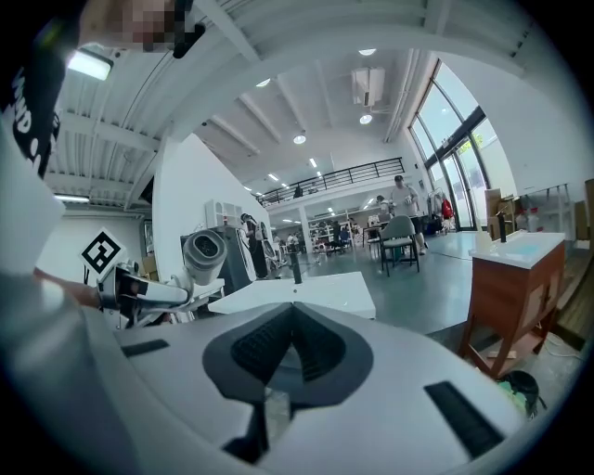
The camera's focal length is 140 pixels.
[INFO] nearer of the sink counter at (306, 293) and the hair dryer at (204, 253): the hair dryer
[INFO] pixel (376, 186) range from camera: 18.1 feet
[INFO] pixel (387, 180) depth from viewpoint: 17.4 feet
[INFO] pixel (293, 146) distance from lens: 21.3 feet
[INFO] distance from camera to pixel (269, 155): 22.2 feet
